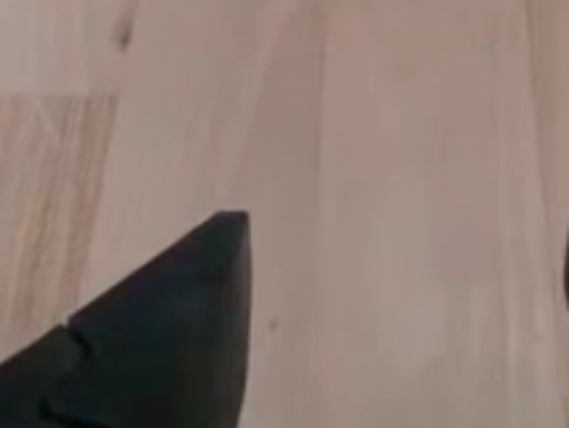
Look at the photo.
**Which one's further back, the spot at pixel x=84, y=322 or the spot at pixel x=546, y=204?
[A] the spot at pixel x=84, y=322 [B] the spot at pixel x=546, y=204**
[B] the spot at pixel x=546, y=204

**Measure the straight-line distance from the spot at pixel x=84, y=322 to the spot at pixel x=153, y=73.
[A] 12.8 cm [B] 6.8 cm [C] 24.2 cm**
[A] 12.8 cm

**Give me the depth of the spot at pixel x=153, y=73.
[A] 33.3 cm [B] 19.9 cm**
[B] 19.9 cm

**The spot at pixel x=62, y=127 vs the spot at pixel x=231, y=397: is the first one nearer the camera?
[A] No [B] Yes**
[A] No

